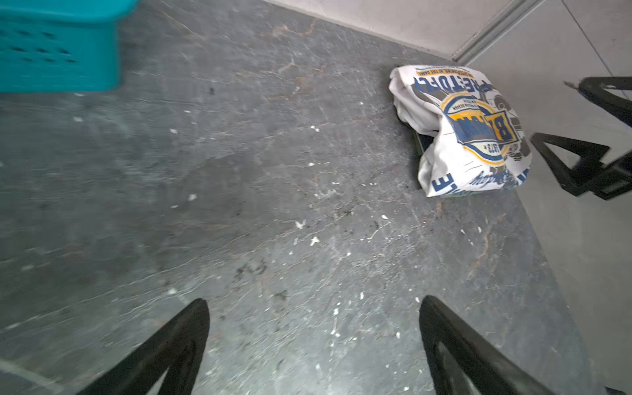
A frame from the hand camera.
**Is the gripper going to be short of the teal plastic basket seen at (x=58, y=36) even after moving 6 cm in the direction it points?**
yes

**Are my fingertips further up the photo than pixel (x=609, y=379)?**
yes

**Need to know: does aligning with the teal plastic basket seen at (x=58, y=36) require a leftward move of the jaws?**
yes

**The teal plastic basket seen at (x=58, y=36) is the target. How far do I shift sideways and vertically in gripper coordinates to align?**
left: 17.1 cm and up: 10.8 cm

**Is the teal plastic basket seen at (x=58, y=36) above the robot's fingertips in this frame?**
yes

